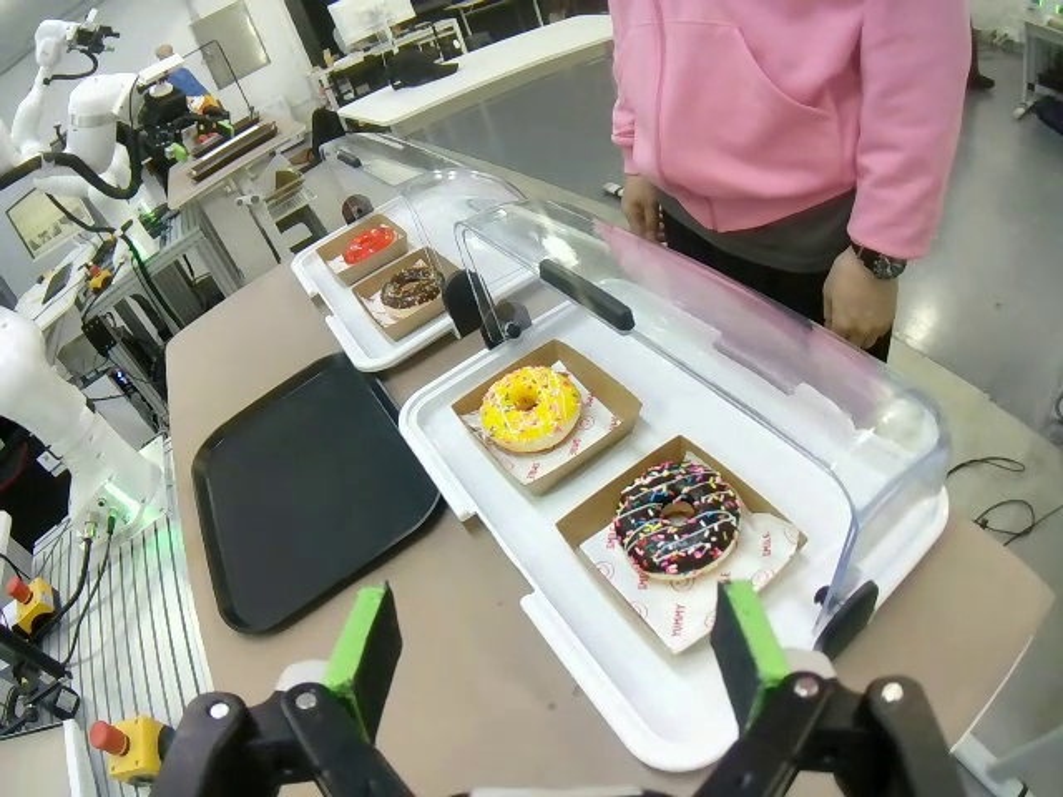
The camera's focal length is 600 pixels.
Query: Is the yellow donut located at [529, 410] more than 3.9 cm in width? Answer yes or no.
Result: Yes
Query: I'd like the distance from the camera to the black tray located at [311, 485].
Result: 61.0 cm
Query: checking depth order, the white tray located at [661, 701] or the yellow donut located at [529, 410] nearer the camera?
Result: The white tray
